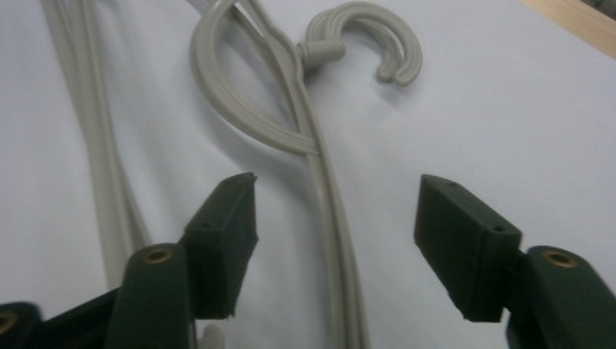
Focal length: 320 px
**Question:** Report the depth value at the curved hook at column 408, row 47. I need it in cm.
**Answer:** 19.6 cm.

**Question:** Report the depth value at point column 417, row 322. I need it in cm.
**Answer:** 14.6 cm.

**Question:** Report the depth value at point column 427, row 303. I need it in cm.
**Answer:** 15.0 cm.

